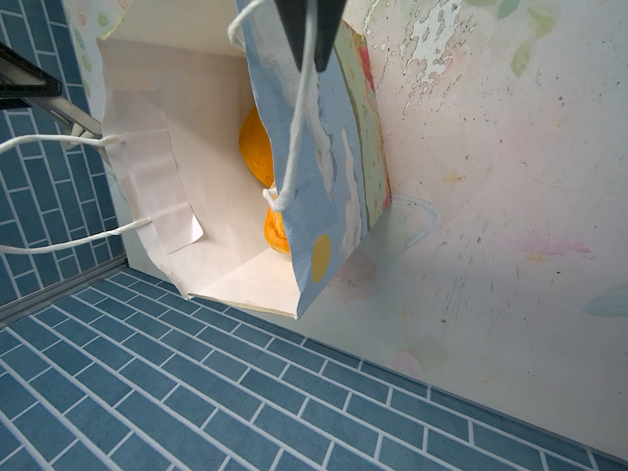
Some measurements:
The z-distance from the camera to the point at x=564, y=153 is 285 mm.
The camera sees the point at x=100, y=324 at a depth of 626 mm.
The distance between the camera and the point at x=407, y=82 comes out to 323 mm.
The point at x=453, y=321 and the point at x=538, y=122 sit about 271 mm from each other.
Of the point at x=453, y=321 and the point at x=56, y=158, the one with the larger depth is the point at x=56, y=158.
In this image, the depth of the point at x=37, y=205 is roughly 643 mm.
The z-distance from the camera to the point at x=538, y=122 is 284 mm.
